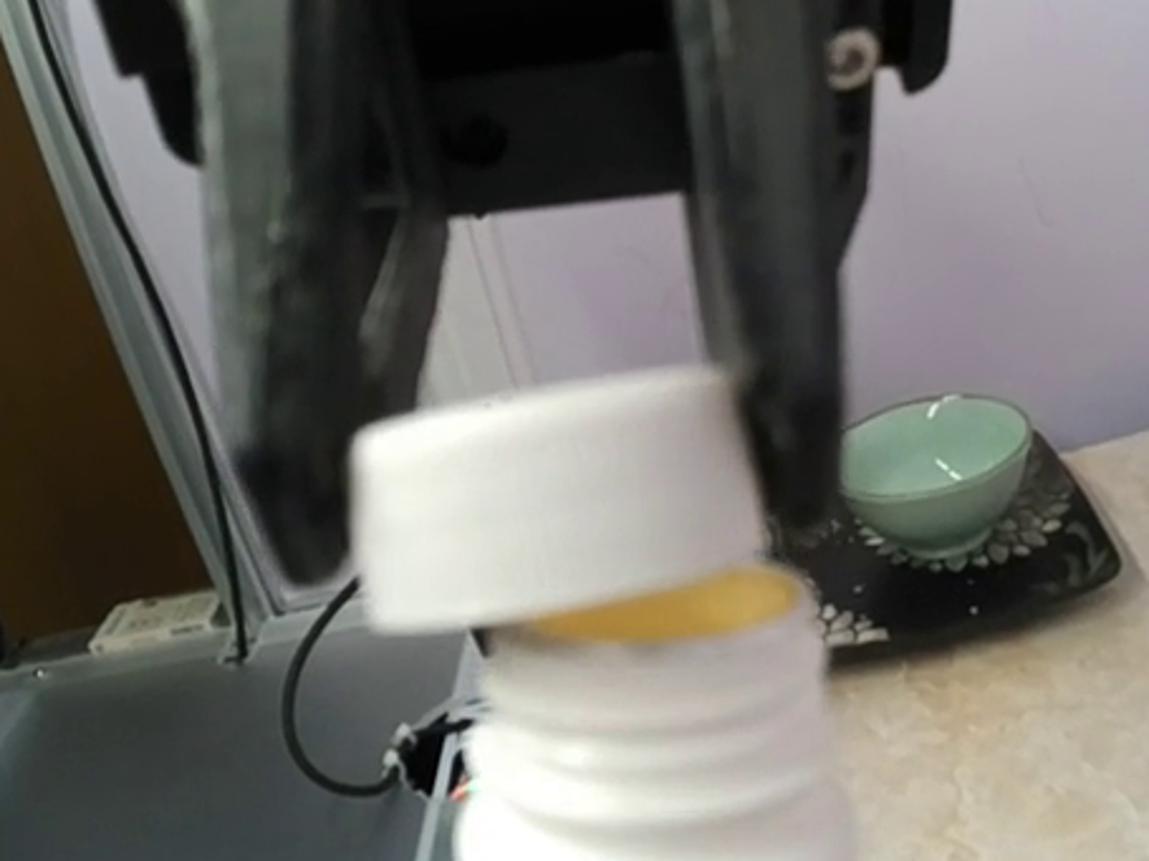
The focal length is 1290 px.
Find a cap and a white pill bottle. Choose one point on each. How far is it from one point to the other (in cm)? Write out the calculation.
Cap: at (566, 496), depth ≈ 6.5 cm
White pill bottle: at (650, 756), depth ≈ 7.5 cm
Gap in the image plane ≈ 1.8 cm
Depth gap = 7.5 − 6.5 = 1.0 cm
Distance = √(gap in the image plane² + depth gap²) = √(1.8² + 1.0²) = 2.1 cm
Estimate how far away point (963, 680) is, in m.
0.621
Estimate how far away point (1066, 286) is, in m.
0.825
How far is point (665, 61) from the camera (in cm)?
14.0
